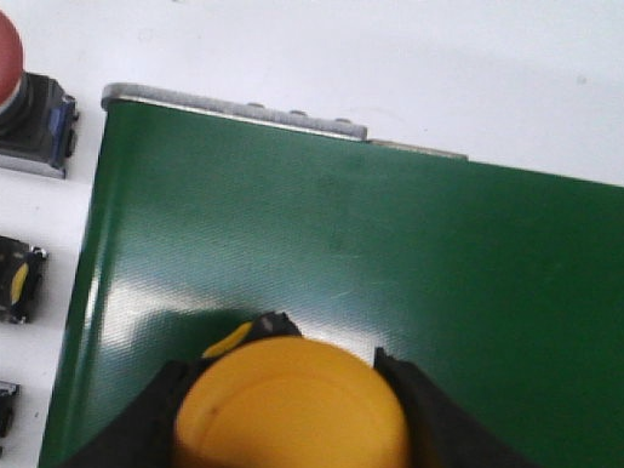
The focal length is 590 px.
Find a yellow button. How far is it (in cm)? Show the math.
Location: (291, 433)
Edges: (175, 459), (410, 459)
Size in pixels = 410 - 175 = 235 px
Physical size ≈ 3.9 cm
Distance from the camera = focal length * physical size / size in pixels = 590 * 3.9 / 235 = 9.8 cm
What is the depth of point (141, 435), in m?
0.088
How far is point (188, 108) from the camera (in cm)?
17.7
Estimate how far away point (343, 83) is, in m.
0.258
